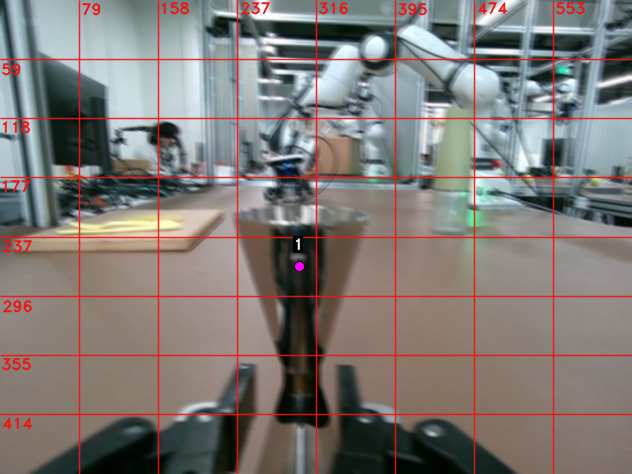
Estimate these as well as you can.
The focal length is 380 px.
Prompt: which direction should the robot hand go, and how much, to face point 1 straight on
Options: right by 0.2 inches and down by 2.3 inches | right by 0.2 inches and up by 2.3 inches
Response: right by 0.2 inches and up by 2.3 inches

